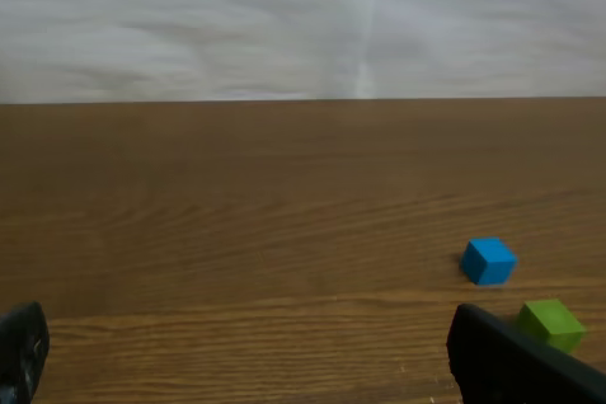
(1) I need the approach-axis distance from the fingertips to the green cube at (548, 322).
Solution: Roughly 5.5 in.
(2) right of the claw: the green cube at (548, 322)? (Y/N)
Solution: Y.
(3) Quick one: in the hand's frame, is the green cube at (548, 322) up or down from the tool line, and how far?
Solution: Down: 5.2 in.
